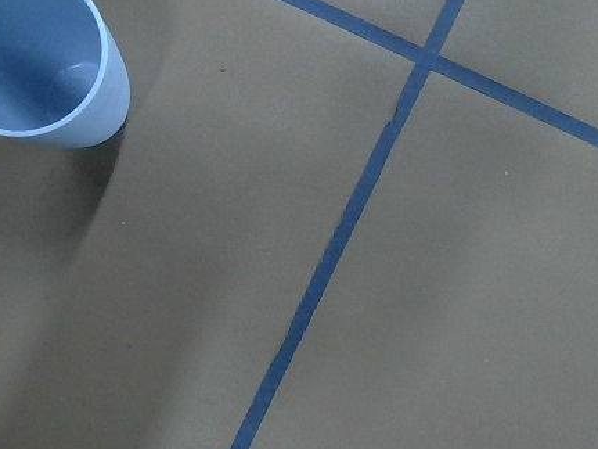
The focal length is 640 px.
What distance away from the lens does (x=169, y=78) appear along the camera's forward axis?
0.386m

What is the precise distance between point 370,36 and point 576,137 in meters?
0.138

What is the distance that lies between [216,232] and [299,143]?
0.074 meters

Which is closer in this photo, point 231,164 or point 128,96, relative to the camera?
point 128,96

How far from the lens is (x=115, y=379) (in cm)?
37.8

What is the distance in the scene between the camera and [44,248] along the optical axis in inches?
14.91

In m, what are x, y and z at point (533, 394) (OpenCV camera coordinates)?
(0.138, 0.100, 0.391)

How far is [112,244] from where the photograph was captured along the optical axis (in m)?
0.381

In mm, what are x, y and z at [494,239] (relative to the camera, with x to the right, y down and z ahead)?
(117, 9, 393)

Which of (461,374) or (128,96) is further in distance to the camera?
(461,374)

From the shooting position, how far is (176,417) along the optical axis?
0.380 metres

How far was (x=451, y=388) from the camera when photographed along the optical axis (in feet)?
1.276

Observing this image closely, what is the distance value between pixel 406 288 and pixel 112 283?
17.6 cm

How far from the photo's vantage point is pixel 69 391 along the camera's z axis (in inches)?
14.83

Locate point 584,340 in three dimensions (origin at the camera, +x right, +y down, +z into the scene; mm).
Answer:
(169, 69, 394)

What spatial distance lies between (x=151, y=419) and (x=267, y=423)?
6.9 centimetres

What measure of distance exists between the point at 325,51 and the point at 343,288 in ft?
0.474

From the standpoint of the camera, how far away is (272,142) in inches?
15.28

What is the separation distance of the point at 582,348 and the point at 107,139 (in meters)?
0.308

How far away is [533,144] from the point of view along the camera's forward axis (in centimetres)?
39.6
